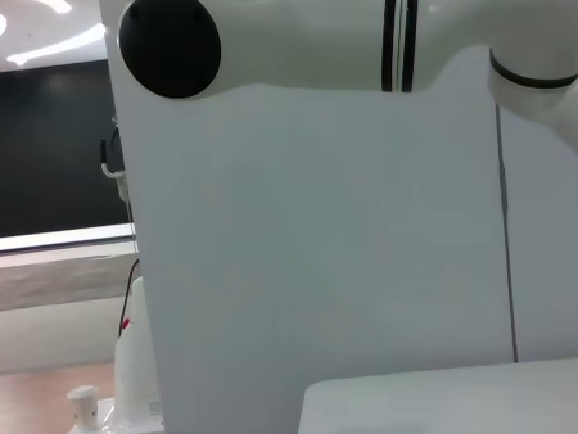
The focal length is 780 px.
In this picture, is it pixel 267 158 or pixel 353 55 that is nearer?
pixel 353 55

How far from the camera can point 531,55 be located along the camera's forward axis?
0.454 meters

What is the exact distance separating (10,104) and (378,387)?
399.7cm

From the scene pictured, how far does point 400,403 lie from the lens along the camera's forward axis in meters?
0.722

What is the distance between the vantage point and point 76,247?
4.517 m

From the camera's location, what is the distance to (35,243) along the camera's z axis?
176.26 inches

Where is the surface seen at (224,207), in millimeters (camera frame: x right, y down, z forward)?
(-67, -10, 805)

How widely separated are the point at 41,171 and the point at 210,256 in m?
3.832

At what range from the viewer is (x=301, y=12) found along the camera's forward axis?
44.3cm

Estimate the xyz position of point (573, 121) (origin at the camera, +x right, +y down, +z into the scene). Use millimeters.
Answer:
(172, -58, 470)

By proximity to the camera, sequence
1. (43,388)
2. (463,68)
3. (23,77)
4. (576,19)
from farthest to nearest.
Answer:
(23,77)
(43,388)
(463,68)
(576,19)

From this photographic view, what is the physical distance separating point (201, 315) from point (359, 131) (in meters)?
0.255

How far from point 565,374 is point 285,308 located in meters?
0.286

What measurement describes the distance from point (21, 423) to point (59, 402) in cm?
19.3

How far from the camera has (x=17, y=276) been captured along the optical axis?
4.627m

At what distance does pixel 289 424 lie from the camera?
0.832 m

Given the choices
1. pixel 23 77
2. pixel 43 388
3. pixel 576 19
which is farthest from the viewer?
pixel 23 77

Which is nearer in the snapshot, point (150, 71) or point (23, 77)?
point (150, 71)

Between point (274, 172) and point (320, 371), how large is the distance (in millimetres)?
217

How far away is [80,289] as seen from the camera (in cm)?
436.6

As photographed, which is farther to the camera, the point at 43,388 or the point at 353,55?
the point at 43,388

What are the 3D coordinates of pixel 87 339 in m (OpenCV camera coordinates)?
(-0.972, 0.596, 3.795)

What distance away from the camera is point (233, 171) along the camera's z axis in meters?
0.798
